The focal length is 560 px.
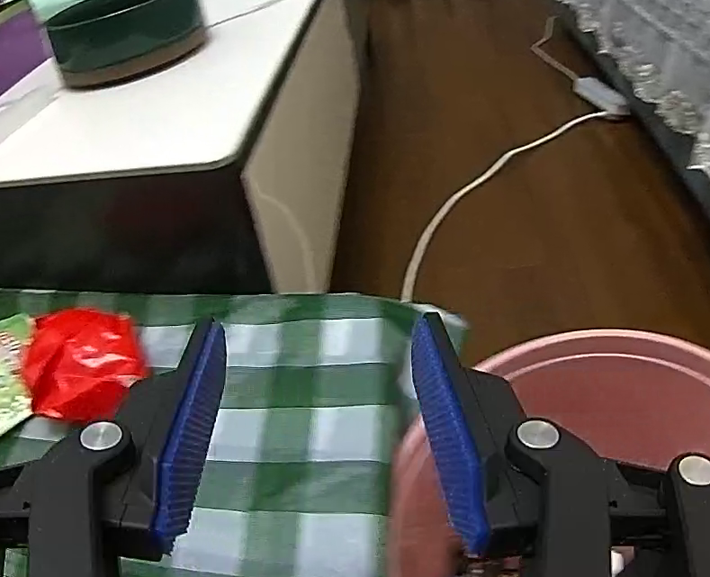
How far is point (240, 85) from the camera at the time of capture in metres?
0.35

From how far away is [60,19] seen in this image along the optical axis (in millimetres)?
407

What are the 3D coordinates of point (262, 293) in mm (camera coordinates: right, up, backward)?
(-59, -4, -353)

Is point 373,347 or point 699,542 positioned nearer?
point 699,542

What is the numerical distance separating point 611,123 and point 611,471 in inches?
44.27

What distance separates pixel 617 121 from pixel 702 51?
1.407 feet

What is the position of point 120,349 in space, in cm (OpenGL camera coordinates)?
(-13.1, -3.8, -29.2)

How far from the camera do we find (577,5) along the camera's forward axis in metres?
1.13

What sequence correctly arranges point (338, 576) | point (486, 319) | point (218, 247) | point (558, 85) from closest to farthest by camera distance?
1. point (338, 576)
2. point (218, 247)
3. point (486, 319)
4. point (558, 85)

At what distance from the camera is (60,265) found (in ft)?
1.13

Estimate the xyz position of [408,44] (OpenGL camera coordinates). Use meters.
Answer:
(0.161, 0.694, -1.477)

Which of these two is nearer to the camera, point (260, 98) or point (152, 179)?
point (152, 179)

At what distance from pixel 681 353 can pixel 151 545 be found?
33.4 centimetres

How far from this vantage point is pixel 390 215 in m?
0.90

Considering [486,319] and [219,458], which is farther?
[486,319]

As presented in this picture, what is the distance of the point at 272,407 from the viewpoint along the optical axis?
0.929 feet

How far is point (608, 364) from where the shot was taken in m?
0.33

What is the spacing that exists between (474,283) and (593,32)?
732mm

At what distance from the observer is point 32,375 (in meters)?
0.27

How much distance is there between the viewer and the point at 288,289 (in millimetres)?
393

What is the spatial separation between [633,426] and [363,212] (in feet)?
2.10

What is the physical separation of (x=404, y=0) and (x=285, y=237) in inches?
69.42

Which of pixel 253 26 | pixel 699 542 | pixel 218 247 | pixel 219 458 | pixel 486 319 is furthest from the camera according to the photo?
pixel 486 319
